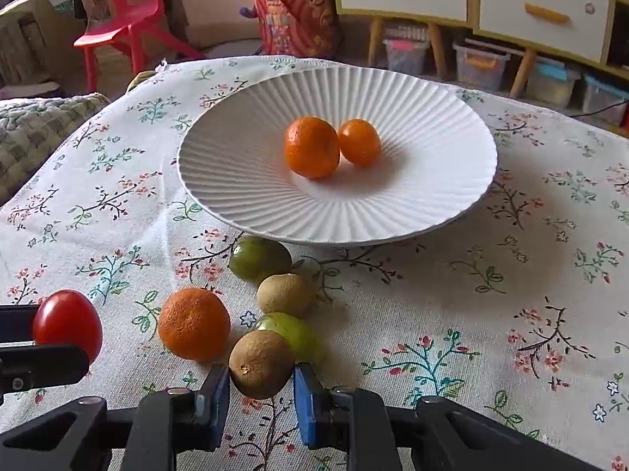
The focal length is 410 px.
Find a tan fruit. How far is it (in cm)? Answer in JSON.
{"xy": [262, 357], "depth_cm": 13.9}
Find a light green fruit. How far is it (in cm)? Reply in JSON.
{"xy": [307, 349], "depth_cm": 17.7}
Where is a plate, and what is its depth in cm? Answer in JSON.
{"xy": [434, 168], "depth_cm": 23.5}
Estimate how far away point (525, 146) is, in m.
0.274
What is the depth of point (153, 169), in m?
0.319
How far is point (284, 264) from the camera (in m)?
0.214
